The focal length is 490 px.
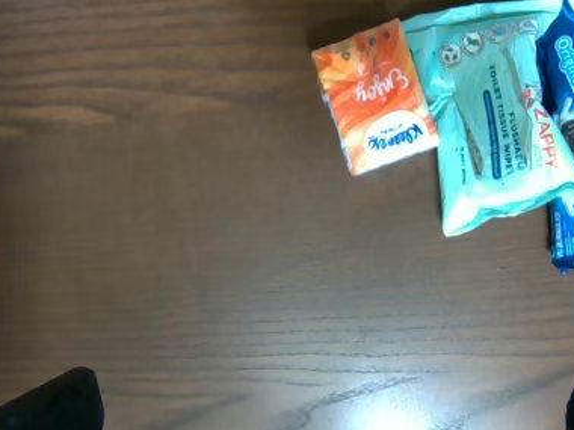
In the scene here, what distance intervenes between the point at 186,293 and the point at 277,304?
58mm

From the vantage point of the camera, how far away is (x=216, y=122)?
0.315 metres

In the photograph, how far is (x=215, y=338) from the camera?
0.315 metres

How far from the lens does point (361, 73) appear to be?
27.1 centimetres

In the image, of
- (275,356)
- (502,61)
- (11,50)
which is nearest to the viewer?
(502,61)

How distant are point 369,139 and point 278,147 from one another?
0.209ft

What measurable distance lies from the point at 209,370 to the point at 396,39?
22.9 centimetres

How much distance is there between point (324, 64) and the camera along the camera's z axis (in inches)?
10.94

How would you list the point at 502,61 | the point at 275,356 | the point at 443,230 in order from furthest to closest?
the point at 275,356, the point at 443,230, the point at 502,61

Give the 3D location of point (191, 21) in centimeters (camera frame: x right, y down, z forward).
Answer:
(-6.0, -12.2, 31.7)

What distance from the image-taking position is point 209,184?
0.316 meters

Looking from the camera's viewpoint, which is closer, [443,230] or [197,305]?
[443,230]

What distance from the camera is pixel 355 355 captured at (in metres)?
0.302

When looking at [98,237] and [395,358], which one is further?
[98,237]

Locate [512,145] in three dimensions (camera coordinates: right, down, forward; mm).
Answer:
(117, -36, 246)

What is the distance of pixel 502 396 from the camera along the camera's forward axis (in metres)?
0.288

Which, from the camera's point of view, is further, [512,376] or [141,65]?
[141,65]

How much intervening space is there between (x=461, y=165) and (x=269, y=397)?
185mm

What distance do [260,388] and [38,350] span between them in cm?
14.8

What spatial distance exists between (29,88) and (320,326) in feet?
0.797

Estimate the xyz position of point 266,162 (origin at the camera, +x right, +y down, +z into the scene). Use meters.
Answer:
(-0.012, -0.033, 0.310)

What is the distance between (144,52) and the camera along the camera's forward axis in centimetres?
32.2

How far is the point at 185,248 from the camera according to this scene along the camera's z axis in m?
0.318
